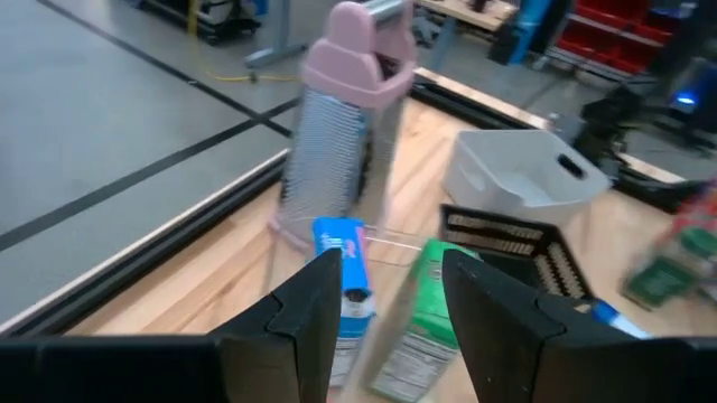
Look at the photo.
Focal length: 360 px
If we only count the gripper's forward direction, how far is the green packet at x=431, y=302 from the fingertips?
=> around 3.8 inches
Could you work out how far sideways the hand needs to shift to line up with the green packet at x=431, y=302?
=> right by 1.3 inches
